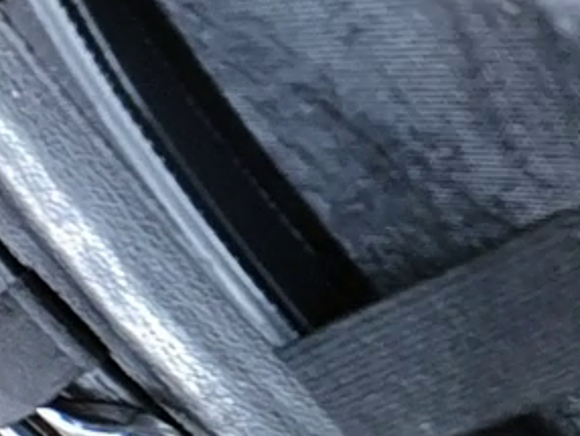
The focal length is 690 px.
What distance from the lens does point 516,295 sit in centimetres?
5.9

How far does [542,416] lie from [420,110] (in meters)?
0.039

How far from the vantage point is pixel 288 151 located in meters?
0.064

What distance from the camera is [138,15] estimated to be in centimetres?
6.3

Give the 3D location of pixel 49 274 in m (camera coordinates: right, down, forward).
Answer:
(-0.036, 0.009, 0.099)

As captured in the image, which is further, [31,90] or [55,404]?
[55,404]

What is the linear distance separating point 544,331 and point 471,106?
0.072 feet

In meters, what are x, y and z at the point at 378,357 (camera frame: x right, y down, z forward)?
(0.008, 0.014, 0.066)

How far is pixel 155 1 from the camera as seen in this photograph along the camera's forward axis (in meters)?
0.062

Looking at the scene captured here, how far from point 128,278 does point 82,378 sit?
31 millimetres

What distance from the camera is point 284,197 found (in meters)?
0.068

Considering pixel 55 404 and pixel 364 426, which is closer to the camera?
pixel 364 426

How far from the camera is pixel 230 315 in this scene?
0.264 feet

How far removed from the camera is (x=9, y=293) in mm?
104

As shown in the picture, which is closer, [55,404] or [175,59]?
[175,59]

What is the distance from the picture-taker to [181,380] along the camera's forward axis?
96 mm

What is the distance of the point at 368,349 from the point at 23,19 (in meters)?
0.052

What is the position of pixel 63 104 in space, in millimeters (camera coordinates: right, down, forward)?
(-26, -12, 75)

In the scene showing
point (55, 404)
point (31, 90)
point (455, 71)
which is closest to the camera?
point (455, 71)

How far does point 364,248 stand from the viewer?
0.219 ft

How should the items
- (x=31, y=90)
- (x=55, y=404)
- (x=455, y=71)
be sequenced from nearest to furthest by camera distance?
(x=455, y=71), (x=31, y=90), (x=55, y=404)

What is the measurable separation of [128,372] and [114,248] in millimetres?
28

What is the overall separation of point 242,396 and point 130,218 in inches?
1.11
